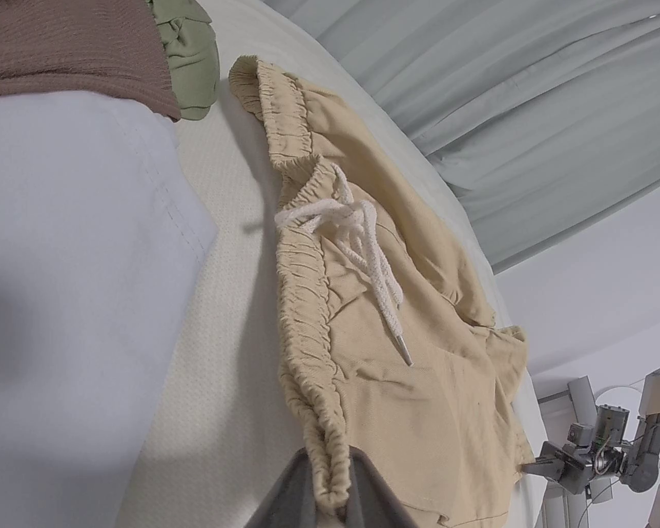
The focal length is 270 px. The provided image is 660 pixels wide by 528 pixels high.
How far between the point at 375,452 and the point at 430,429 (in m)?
0.048

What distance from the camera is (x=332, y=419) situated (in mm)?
77

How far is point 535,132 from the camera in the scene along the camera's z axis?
1126 mm

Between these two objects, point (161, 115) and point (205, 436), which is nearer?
point (205, 436)

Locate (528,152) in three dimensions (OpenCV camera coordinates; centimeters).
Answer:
(106.6, -64.8, 122.6)

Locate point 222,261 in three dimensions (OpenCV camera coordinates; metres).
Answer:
(-0.049, -0.002, 0.116)

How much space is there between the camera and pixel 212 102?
16.1 cm

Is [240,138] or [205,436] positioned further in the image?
[240,138]

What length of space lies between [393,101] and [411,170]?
717 millimetres

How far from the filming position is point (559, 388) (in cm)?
167.1

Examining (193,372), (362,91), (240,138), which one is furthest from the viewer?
(362,91)

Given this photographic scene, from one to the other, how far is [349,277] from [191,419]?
0.102 meters

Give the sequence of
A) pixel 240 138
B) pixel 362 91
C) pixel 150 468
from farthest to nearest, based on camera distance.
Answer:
pixel 362 91 → pixel 240 138 → pixel 150 468

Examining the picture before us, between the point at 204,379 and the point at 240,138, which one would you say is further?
the point at 240,138

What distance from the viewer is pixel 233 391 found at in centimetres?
8.7

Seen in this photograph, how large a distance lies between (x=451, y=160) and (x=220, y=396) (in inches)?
60.01

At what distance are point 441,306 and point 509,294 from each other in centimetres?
219.2

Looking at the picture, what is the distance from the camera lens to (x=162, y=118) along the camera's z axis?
107 millimetres

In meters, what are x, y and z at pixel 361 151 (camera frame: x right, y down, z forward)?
(0.020, -0.073, 0.168)

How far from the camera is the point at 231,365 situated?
93mm

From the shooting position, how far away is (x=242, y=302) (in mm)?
113

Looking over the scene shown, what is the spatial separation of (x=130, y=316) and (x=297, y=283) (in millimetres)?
72

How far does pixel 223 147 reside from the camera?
15.9cm
